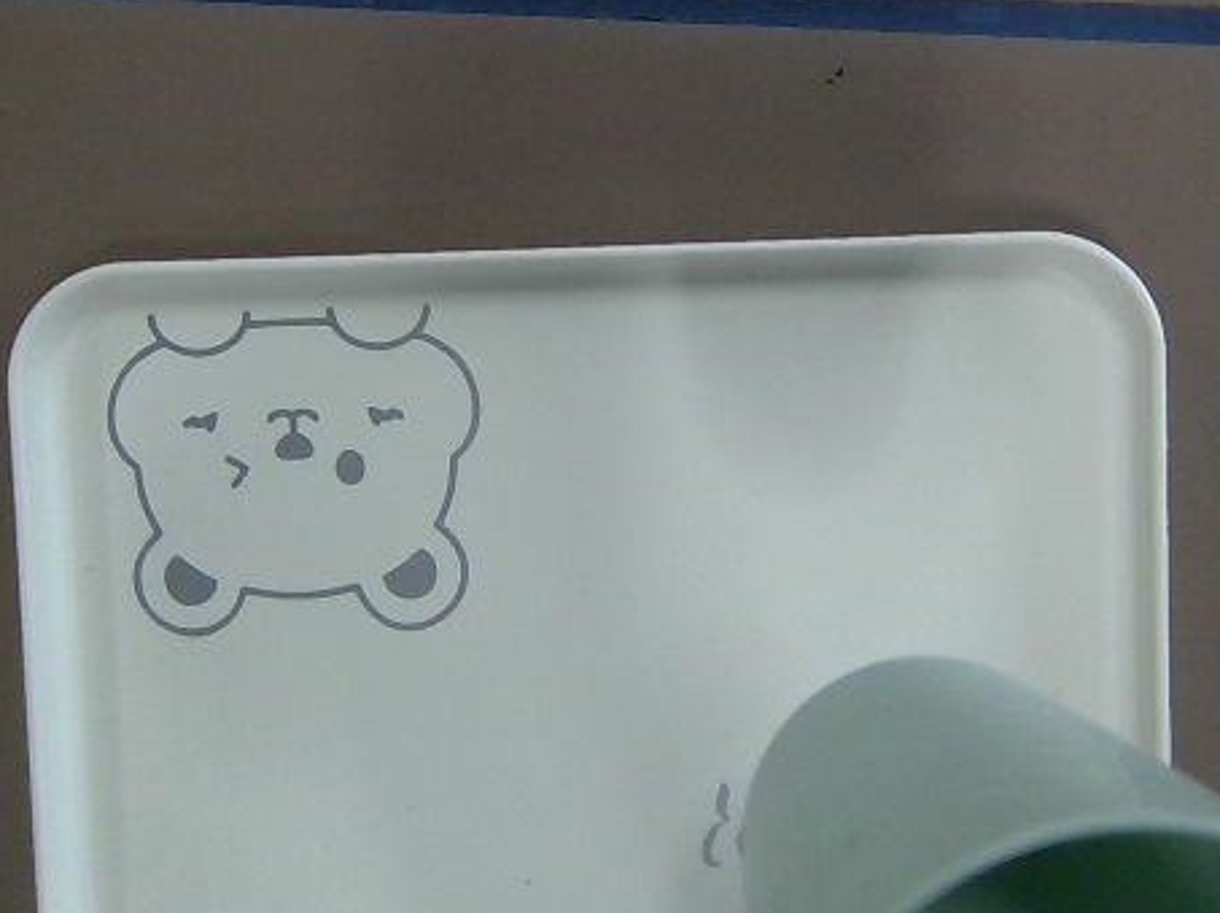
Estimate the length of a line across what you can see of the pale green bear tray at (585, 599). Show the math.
True size ≈ 31.8 cm
Edge pixels: (22, 643), (1166, 604)
Apparent size = sqrt((1166 - 22)^2 + (643 - 604)^2) = 1145 px
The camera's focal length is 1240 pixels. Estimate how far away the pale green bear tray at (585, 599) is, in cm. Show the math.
Distance = focal length * true size / apparent size = 1240 * 31.8 / 1145 = 34.4 cm
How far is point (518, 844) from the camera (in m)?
0.35
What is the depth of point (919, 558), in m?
0.34
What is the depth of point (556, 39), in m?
0.34
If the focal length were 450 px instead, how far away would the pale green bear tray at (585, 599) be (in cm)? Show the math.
Distance = focal length * true size / apparent size = 450 * 31.8 / 1145 = 12.5 cm
